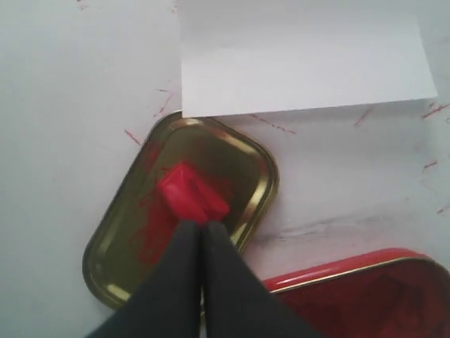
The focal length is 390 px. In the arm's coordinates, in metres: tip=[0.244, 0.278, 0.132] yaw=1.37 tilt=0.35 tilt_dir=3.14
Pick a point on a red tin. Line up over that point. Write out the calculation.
Red tin: at (380, 302)
Spot straight below the gripper: (208, 212)
Offset right in the picture ≈ 0.102 m
Offset up in the picture ≈ -0.049 m
Picture right, in the arm's axes = (cos(yaw), sin(yaw)) = (cos(1.37), sin(1.37)) = (0.199, 0.980)
Picture up, in the arm's axes = (-sin(yaw), cos(yaw)) = (-0.980, 0.199)
Move = offset right · picture right + offset up · picture up = 0.102 · (0.199, 0.980) + (-0.049) · (-0.980, 0.199) = (0.068, 0.090) m
New position = tip + move = (0.244, 0.278) + (0.068, 0.090) = (0.312, 0.368) m
Length of the move = √(0.068² + 0.090²) = 0.113 m
Lined up to begin with (within 0.02 m)? 0.113 ≥ 0.02, so no
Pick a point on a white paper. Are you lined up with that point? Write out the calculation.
White paper: at (265, 48)
Spot straight below the gripper: (208, 212)
Offset right in the picture ≈ 0.033 m
Offset up in the picture ≈ 0.102 m
Picture right, in the arm's axes = (cos(yaw), sin(yaw)) = (cos(1.37), sin(1.37)) = (0.199, 0.980)
Picture up, in the arm's axes = (-sin(yaw), cos(yaw)) = (-0.980, 0.199)
Move = offset right · picture right + offset up · picture up = 0.033 · (0.199, 0.980) + 0.102 · (-0.980, 0.199) = (-0.093, 0.053) m
New position = tip + move = (0.244, 0.278) + (-0.093, 0.053) = (0.151, 0.331) m
Length of the move = √((-0.093)² + 0.053²) = 0.107 m
Lined up (within 0.02 m)? 0.107 ≥ 0.02, so no
